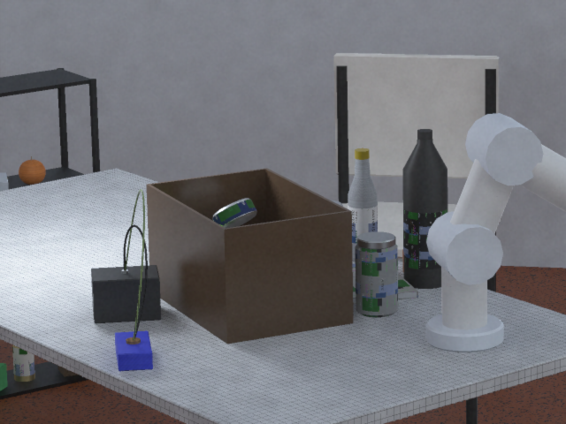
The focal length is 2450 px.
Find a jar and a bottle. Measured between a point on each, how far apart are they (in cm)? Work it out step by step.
Jar: at (376, 274), depth: about 463.3 cm
Bottle: at (423, 210), depth: about 479.3 cm
Gap across the image: about 15.5 cm
Depth gap = 479.3 - 463.3 = 16.0 cm
Distance = sqrt(gap across the image^2 + depth gap^2) = sqrt(15.5^2 + 16.0^2) = 22.3 cm
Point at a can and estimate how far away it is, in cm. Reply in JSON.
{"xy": [235, 214], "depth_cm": 475.7}
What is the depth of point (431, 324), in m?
4.498
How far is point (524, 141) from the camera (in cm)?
437.9
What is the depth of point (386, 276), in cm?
463.9
